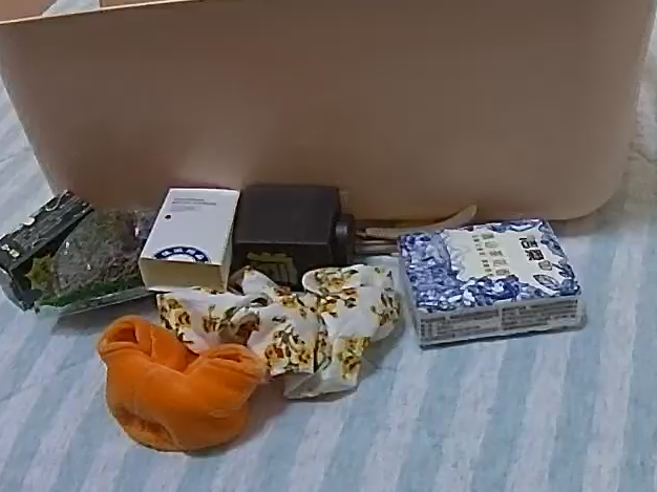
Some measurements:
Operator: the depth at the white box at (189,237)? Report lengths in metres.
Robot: 0.282 metres.
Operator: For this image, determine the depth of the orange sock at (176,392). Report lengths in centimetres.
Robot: 25.3 centimetres.
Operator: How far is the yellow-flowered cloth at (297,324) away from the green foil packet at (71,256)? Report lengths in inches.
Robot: 4.2 inches.
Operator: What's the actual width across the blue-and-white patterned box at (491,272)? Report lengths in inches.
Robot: 2.5 inches.
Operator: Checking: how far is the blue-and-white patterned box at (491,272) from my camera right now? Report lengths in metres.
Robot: 0.291 metres.
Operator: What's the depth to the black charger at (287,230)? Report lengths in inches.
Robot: 11.8 inches.
